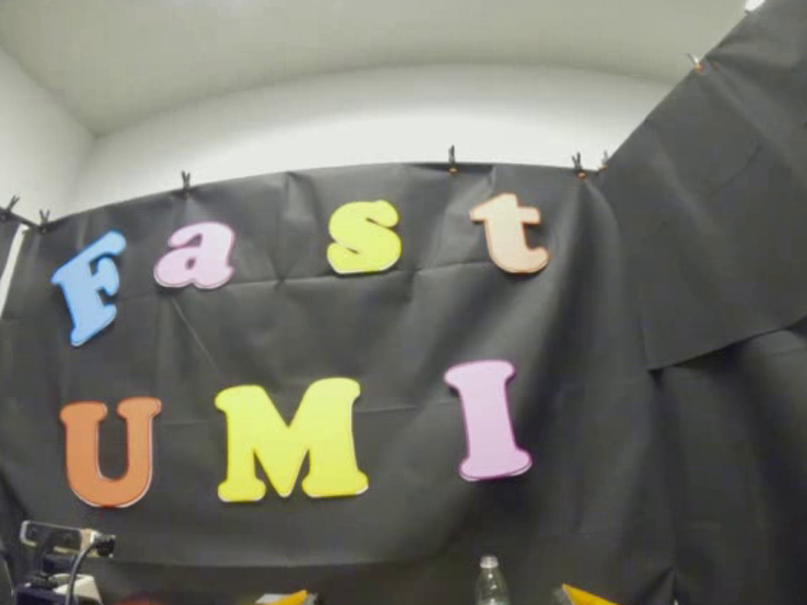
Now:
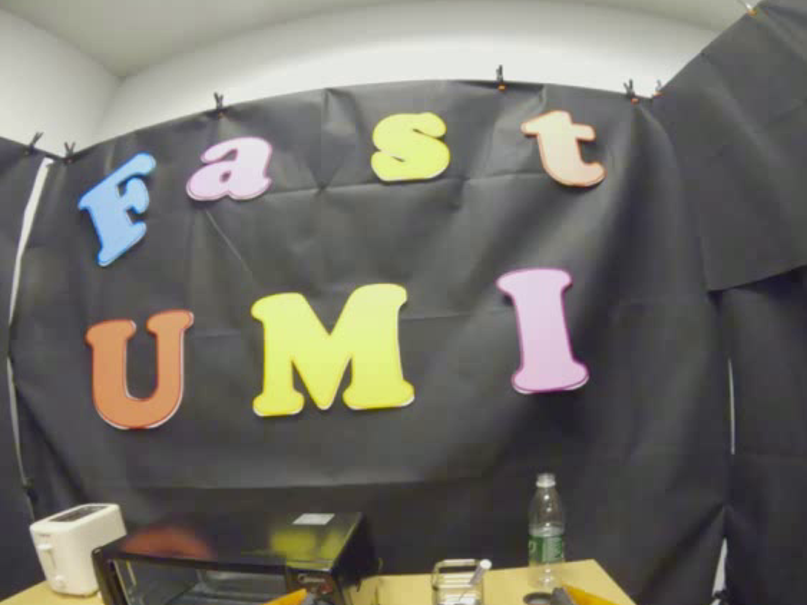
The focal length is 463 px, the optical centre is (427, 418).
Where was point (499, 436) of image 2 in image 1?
[448, 520]
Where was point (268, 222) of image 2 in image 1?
[231, 313]
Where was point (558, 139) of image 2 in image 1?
[504, 225]
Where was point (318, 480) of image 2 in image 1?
[280, 561]
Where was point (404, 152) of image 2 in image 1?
[358, 243]
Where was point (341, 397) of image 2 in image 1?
[300, 486]
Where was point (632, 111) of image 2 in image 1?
[579, 186]
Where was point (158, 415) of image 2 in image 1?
[128, 495]
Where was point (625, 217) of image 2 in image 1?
[568, 300]
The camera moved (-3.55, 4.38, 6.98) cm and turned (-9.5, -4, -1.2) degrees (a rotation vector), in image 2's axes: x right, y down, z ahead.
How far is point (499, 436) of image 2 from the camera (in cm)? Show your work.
Same point in image 1: (448, 520)
Lens distortion: too large to triangulate
Depth ≈ 97.2 cm
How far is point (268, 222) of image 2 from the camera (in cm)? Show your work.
Same point in image 1: (231, 313)
Lens distortion: too large to triangulate
Depth ≈ 98.5 cm
